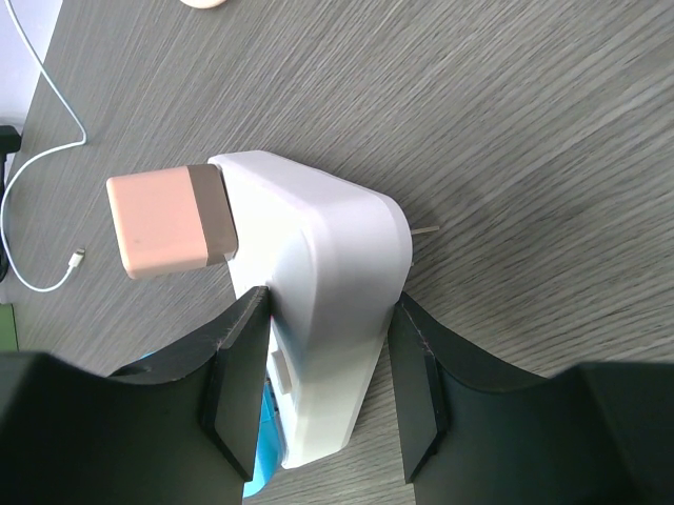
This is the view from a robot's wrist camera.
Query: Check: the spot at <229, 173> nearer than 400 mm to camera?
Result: yes
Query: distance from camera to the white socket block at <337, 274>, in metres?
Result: roughly 0.110 m
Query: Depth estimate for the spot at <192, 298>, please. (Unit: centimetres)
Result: roughly 28.4 cm
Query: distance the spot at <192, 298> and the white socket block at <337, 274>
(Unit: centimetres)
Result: roughly 20.3 cm
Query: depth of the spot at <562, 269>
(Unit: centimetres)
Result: roughly 13.6 cm
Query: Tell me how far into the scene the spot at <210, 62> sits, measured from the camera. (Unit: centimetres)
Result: roughly 25.9 cm
